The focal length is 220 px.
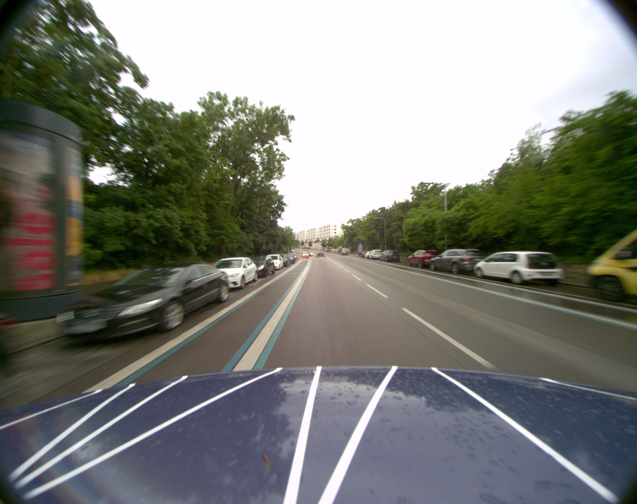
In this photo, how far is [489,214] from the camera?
15059mm

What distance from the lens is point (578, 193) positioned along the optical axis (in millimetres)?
10277

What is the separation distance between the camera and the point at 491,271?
11518 mm

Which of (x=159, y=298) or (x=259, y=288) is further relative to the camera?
(x=259, y=288)

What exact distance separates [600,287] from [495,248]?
14971mm

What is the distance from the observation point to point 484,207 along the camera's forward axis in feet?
59.1

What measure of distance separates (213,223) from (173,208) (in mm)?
9076

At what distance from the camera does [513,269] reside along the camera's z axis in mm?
10099

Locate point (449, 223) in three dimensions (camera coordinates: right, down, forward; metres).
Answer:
(11.16, -2.65, 19.30)

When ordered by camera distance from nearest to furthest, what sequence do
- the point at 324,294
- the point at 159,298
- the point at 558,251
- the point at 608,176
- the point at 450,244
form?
1. the point at 159,298
2. the point at 324,294
3. the point at 608,176
4. the point at 558,251
5. the point at 450,244

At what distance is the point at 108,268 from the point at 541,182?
87.7 feet

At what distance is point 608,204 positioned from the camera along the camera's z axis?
30.2 feet

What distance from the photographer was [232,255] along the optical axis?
97.5 feet

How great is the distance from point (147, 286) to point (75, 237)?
2075 millimetres

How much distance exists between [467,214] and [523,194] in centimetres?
469

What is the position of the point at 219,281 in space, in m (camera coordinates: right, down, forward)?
(-3.25, 0.86, 7.22)

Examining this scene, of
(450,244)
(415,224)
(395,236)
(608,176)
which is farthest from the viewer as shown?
(395,236)

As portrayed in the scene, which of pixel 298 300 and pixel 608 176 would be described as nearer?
pixel 298 300

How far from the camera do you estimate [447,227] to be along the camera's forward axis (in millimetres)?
19019

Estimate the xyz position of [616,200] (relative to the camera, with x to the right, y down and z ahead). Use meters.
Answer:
(12.09, -2.20, 9.12)

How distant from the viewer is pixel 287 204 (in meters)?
45.9

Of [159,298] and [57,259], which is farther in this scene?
[57,259]

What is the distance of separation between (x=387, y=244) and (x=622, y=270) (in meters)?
41.7
